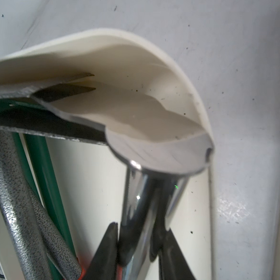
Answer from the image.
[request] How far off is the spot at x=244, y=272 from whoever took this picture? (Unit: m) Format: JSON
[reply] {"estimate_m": 0.145}
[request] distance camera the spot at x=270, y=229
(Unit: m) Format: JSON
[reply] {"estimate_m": 0.127}
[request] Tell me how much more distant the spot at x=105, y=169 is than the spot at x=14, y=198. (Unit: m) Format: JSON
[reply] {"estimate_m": 0.042}
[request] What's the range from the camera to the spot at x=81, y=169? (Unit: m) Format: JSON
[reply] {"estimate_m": 0.198}
